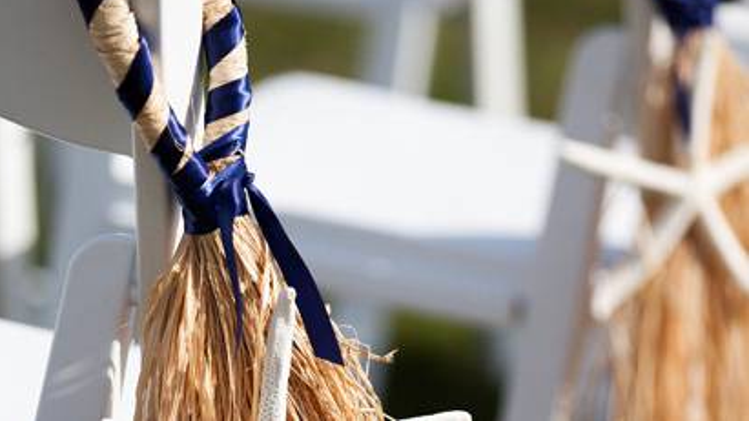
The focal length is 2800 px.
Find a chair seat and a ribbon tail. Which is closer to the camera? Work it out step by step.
Chair seat: pixel (410, 195), depth ≈ 238.0 cm
Ribbon tail: pixel (297, 279), depth ≈ 158.2 cm
Depths: 158.2 < 238.0
Closer to the camera: ribbon tail
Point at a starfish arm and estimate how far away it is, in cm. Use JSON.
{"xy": [624, 168], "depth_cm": 197.9}
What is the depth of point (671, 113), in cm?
201.0
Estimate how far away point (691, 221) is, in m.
2.01
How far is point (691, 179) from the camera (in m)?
2.00
